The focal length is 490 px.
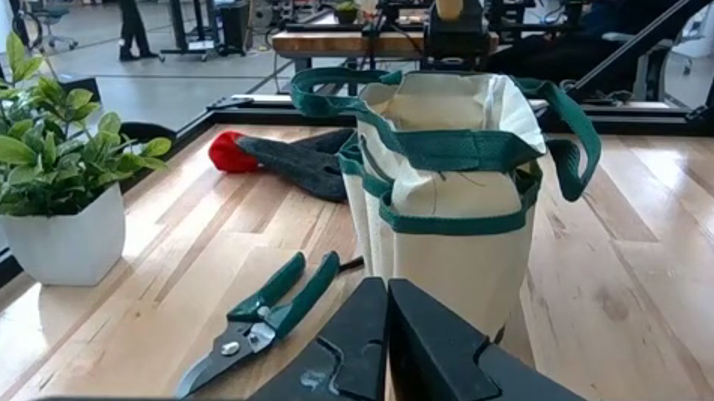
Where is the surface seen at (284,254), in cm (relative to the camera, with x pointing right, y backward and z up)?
(-6.4, -42.6, -4.8)

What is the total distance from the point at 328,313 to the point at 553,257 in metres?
0.203

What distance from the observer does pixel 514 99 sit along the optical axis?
0.342 meters

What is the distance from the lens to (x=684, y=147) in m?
0.655

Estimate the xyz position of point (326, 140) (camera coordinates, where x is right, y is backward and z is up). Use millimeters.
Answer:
(-41, -654, 79)

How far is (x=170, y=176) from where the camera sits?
0.587 m

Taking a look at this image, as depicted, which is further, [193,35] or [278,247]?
[193,35]

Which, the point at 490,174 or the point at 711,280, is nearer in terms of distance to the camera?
the point at 490,174

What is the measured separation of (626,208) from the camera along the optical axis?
0.499 meters

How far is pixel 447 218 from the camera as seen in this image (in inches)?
9.27

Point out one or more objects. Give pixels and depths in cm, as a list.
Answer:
- small potted plant (41, 176): 31.2 cm

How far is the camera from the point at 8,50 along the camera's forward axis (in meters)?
0.350

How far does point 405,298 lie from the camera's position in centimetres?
9.2

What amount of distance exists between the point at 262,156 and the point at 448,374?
1.725 ft

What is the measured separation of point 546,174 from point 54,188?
1.647 feet

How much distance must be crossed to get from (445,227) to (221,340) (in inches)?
6.62

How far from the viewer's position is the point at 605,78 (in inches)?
28.25

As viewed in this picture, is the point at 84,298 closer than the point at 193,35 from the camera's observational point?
Yes
